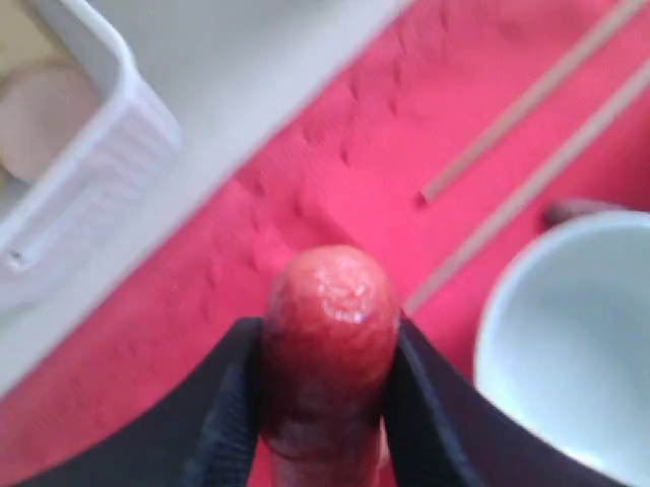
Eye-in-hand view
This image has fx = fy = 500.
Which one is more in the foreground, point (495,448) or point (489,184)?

point (495,448)

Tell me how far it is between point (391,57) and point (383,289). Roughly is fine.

19 centimeters

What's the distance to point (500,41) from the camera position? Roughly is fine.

26 centimeters

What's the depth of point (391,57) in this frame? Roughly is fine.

26 centimeters

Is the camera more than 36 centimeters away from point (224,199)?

no

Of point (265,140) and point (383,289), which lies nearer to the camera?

point (383,289)

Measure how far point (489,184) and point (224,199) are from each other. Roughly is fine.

14 centimeters

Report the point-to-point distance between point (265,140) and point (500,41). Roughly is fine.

13 centimeters

